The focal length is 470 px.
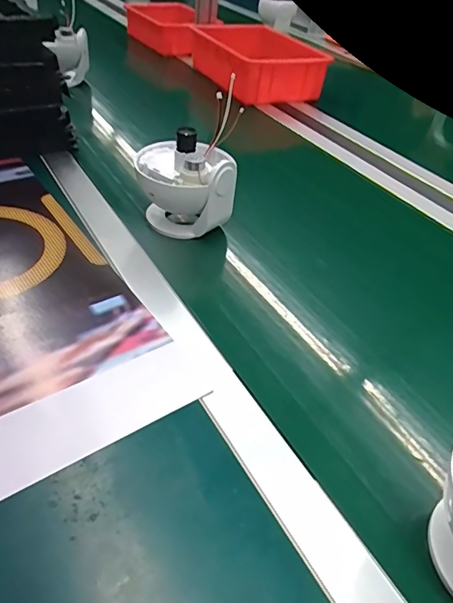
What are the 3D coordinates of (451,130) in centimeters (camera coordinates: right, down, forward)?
(62.6, -47.4, 129.1)

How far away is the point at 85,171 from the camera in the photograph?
0.68 metres

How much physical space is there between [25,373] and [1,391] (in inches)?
0.92

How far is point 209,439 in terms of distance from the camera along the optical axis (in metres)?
0.35

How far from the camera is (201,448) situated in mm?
347

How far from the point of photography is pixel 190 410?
0.37m

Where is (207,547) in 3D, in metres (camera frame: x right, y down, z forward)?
(-0.012, 0.155, 0.293)

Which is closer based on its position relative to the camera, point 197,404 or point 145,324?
point 197,404

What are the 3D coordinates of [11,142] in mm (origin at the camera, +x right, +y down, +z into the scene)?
(-295, -219, 639)

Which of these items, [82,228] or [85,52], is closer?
[82,228]

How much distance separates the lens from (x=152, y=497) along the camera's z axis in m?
0.31

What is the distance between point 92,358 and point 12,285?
12.8 centimetres

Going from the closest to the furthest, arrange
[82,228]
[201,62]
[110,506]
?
[110,506] < [82,228] < [201,62]

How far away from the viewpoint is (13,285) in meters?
0.46

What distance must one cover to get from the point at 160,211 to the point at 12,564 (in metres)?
0.42

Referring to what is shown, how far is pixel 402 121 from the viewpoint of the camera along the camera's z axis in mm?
1552

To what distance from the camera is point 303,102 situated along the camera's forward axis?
3.194 ft

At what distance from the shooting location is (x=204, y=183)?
0.51 metres

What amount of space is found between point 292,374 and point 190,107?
913mm

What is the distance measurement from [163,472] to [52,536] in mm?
79

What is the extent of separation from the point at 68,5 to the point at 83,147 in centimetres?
45.0

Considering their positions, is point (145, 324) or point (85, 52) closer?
point (145, 324)

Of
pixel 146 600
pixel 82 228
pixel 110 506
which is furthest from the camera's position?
pixel 82 228
